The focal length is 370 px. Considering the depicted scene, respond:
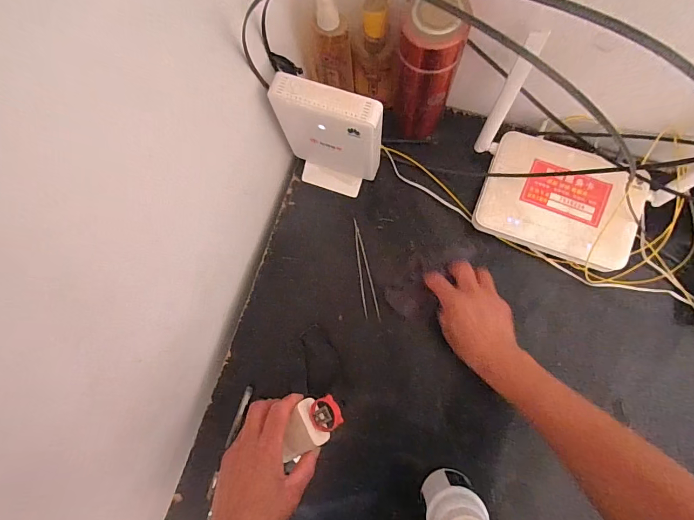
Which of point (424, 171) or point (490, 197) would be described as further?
point (424, 171)

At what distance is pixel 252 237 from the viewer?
520 millimetres

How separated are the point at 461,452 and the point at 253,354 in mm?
307

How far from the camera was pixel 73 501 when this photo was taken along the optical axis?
1.374ft

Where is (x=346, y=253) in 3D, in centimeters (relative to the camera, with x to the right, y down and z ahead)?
(0.0, -1.0, 52.7)

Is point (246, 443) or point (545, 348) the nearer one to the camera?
point (246, 443)

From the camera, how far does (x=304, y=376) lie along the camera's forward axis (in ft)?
1.646

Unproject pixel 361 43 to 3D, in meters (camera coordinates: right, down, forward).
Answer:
(0.017, -0.253, 0.433)

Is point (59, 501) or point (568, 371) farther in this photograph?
point (568, 371)

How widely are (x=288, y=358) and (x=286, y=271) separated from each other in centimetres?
12.2

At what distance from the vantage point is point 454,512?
0.373 metres

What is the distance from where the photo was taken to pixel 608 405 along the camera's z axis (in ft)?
1.547

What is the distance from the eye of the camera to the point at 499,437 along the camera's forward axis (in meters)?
0.481

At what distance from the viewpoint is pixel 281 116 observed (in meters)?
0.423

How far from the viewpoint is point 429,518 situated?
402mm

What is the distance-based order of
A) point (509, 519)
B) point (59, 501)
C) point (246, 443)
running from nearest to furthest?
point (246, 443) < point (59, 501) < point (509, 519)

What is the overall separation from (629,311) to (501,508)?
11.88 inches

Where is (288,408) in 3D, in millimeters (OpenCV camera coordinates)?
(-59, 150, 375)

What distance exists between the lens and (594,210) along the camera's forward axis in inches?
18.26

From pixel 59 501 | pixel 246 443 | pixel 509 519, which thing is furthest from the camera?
pixel 509 519

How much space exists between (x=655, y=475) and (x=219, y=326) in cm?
48.1

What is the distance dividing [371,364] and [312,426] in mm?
147

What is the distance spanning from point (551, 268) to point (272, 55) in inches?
17.08
